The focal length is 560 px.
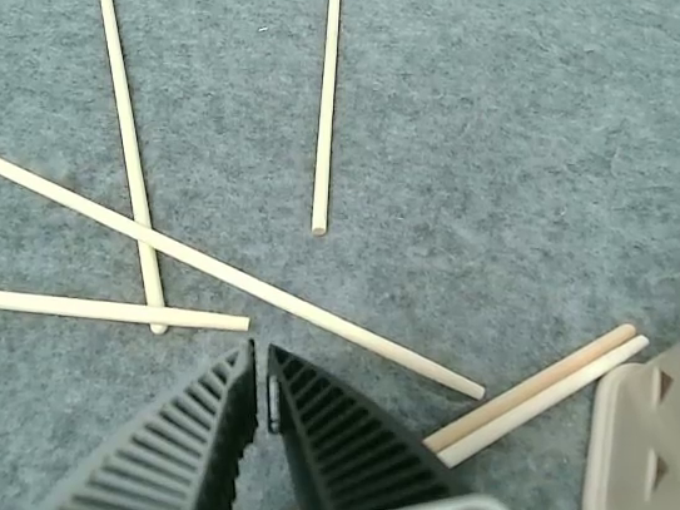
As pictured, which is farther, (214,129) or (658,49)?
(658,49)

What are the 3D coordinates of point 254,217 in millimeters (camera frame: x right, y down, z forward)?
(-33, -15, 217)

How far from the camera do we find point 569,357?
0.685ft

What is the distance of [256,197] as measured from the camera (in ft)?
0.73

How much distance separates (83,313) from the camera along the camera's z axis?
0.605ft

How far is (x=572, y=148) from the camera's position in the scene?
26.7 cm

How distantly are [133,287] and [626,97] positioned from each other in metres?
0.25

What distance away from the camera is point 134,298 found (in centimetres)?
19.2

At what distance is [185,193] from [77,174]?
41 mm

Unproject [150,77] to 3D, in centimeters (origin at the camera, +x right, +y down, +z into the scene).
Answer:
(-8.2, -7.7, 24.6)

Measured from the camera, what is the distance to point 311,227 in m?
0.22

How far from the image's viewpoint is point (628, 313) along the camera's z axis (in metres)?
0.22

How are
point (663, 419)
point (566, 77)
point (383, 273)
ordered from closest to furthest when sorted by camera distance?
point (663, 419), point (383, 273), point (566, 77)

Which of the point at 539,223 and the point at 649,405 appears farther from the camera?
the point at 539,223

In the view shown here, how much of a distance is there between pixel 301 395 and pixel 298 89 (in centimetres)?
17.8

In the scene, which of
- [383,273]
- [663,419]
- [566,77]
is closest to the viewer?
[663,419]

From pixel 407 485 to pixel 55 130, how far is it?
0.666ft

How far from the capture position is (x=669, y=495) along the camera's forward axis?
0.499ft

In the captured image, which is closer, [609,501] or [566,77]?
[609,501]

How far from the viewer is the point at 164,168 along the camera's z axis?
223 mm

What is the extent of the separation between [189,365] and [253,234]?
0.06 metres

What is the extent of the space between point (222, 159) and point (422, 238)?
87 mm

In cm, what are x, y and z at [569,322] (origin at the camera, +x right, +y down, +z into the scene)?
(8.6, 2.6, 21.8)
